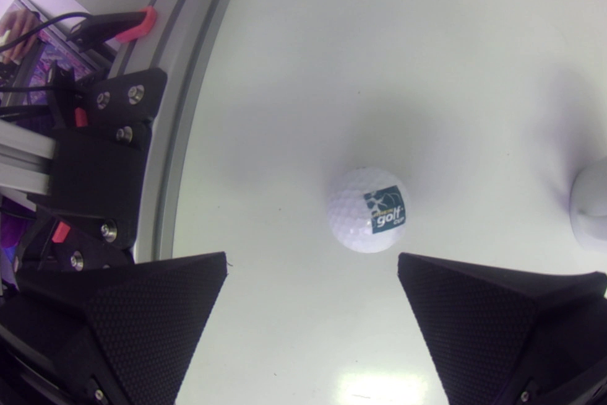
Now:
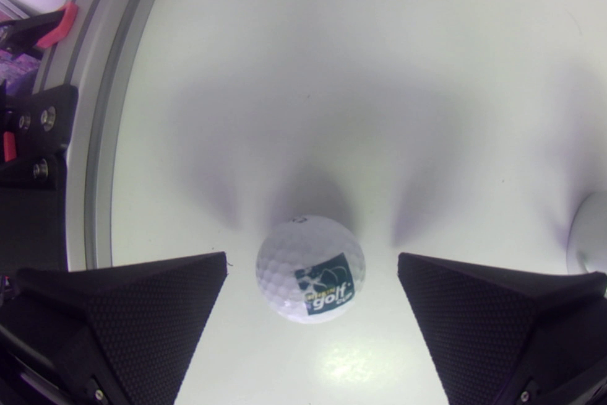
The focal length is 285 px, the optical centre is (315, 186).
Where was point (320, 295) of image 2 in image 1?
[383, 213]
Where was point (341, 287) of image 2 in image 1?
[397, 209]
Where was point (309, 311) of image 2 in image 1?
[373, 229]
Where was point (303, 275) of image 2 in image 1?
[370, 197]
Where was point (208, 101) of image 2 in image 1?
[279, 94]
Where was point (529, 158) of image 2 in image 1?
[528, 137]
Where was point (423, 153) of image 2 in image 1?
[445, 133]
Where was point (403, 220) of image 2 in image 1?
[434, 182]
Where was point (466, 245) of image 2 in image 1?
[485, 203]
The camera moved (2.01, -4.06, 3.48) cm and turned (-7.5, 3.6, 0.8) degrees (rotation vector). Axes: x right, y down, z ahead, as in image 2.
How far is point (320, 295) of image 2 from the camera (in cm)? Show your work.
In image 1: (383, 213)
Lens distortion: small
Without the rotation = (383, 213) rotated by (7.5, -3.6, -0.8) degrees = (364, 175)
Parallax in y = 175 − 295 = -120 px
Pixels from centre = 175 − 186 = -11 px
Depth = (focal length × move down − pixels from centre × move ahead) ÷ parallax = (285 × (-4.06) − (-11) × 3.48) ÷ (-120) = (-1157.1 − (-38.28)) ÷ (-120) = -1118.82 ÷ (-120) = 9.3 cm
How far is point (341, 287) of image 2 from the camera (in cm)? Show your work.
In image 1: (397, 209)
Lens distortion: small
Without the rotation = (397, 209) rotated by (7.5, -3.6, -0.8) degrees = (378, 171)
Parallax in y = 171 − 287 = -116 px
Pixels from centre = 171 − 186 = -15 px
Depth = (focal length × move down − pixels from centre × move ahead) ÷ parallax = (285 × (-4.06) − (-15) × 3.48) ÷ (-116) = (-1157.1 − (-52.2)) ÷ (-116) = -1104.9 ÷ (-116) = 9.5 cm
